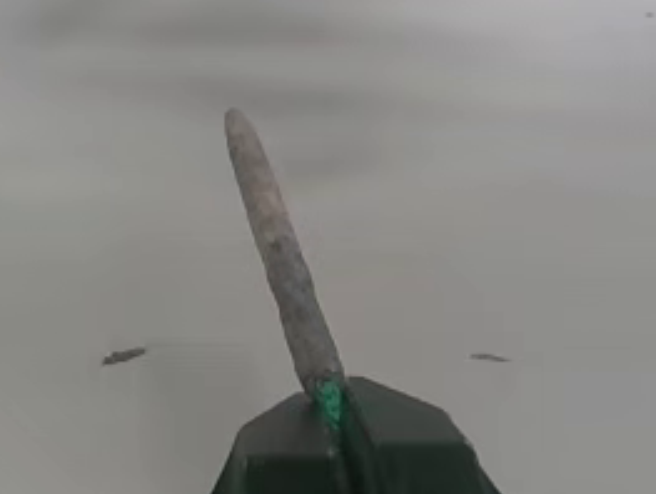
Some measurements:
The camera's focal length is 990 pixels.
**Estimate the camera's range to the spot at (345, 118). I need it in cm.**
21.7cm

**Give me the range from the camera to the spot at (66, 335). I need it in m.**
0.166m

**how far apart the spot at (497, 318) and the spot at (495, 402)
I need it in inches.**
0.8in

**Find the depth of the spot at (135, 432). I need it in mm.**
151mm

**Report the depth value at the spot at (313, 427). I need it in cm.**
8.4cm

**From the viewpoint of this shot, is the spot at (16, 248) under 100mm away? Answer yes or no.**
no

